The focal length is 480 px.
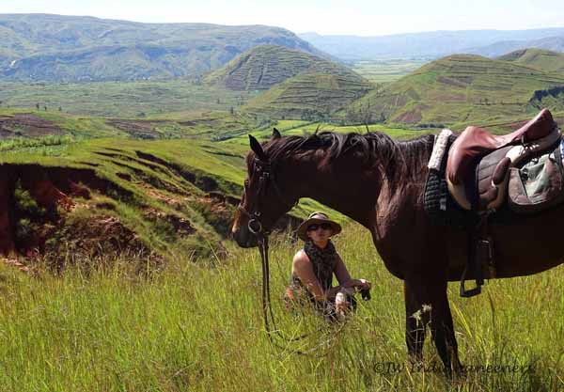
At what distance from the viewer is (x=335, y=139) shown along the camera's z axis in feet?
12.2

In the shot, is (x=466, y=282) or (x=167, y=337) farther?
(x=466, y=282)

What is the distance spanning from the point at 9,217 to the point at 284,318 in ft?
24.9

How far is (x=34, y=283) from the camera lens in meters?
5.85

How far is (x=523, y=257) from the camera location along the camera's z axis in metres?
3.02

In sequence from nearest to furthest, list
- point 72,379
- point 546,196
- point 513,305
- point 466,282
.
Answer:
point 546,196, point 72,379, point 513,305, point 466,282

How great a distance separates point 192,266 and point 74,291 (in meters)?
1.89

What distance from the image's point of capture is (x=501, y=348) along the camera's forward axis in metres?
3.09

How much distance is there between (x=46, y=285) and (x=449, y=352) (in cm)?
464

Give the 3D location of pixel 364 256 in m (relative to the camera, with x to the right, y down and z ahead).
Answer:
(1.10, 0.80, 6.45)

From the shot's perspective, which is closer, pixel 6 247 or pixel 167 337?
pixel 167 337

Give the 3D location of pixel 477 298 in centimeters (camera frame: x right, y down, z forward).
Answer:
(174, 91, 430)

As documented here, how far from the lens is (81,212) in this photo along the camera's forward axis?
10.2 metres

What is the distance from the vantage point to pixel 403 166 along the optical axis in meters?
3.40

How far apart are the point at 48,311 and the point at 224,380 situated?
2.47m

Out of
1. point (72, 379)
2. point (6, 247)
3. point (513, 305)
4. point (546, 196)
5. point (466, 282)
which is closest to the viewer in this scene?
point (546, 196)

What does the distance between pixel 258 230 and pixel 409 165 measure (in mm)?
1321

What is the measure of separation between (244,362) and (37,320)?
2490mm

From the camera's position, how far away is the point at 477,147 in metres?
3.17

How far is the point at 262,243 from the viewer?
13.1 ft

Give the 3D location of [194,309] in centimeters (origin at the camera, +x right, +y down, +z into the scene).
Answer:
(-84, 108, 461)

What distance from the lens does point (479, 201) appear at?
10.0ft

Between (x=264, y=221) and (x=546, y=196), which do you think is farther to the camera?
(x=264, y=221)
